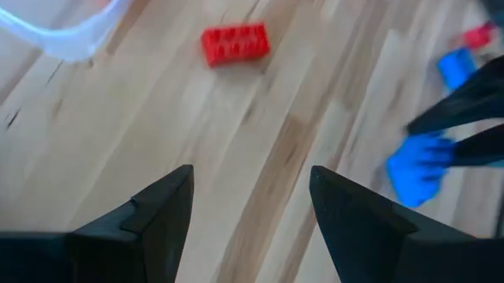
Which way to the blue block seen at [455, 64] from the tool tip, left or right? right
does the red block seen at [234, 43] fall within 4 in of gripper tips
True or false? false
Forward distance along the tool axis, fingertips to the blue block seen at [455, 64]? 31.3 cm
